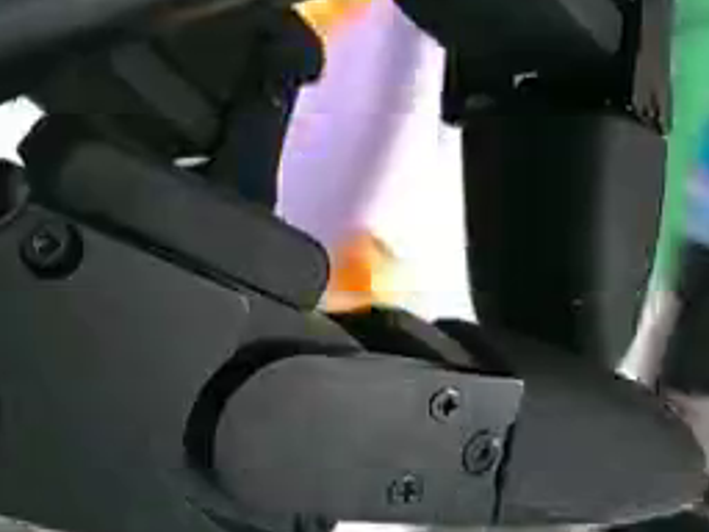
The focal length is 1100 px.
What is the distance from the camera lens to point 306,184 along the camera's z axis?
43.8cm

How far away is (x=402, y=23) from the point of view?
1.495 feet

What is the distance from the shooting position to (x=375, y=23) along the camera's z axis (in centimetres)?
45.1

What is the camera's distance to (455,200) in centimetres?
66.3
